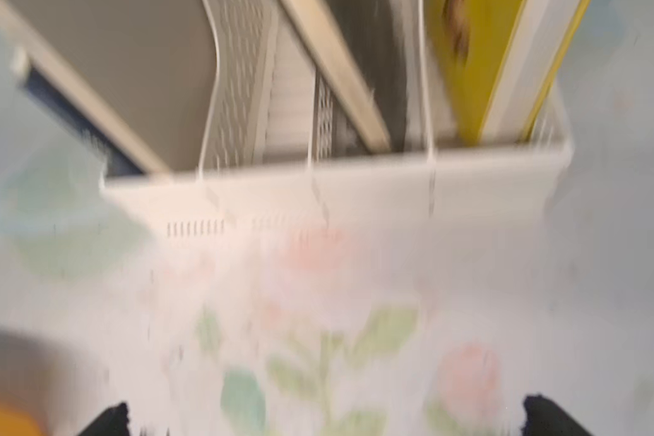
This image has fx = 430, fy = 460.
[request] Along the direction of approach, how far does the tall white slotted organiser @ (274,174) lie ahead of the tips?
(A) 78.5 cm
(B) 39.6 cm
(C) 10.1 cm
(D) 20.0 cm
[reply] (D)
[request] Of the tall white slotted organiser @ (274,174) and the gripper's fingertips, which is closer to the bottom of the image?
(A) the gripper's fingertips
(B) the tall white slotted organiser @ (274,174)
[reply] (A)
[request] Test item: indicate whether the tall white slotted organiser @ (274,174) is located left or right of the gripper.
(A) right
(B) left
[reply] (B)
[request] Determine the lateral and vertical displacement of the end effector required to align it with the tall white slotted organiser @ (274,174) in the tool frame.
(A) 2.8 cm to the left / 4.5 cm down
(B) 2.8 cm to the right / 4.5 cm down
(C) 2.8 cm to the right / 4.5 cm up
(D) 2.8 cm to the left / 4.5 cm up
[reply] (A)
